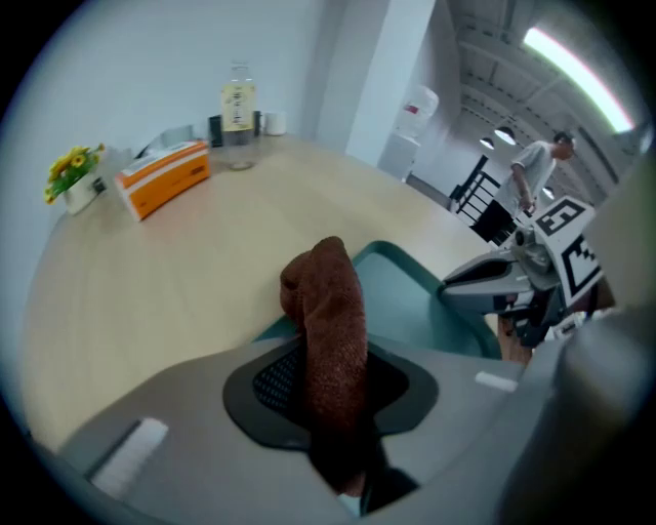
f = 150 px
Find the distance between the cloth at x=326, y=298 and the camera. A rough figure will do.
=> Around 10 centimeters.
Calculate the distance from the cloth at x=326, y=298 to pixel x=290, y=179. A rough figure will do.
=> It comes to 27 centimeters.
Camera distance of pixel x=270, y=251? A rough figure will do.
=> I'd estimate 17 centimeters.
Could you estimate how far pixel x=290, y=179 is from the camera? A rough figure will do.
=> It's about 28 centimeters away.
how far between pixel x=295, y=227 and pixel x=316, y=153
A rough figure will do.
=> They're about 35 centimeters apart.
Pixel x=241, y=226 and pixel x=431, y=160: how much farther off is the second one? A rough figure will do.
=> Roughly 281 centimeters farther from the camera.
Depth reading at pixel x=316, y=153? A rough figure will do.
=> I'd say 42 centimeters.
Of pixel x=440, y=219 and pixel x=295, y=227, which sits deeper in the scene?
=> Pixel x=440, y=219.
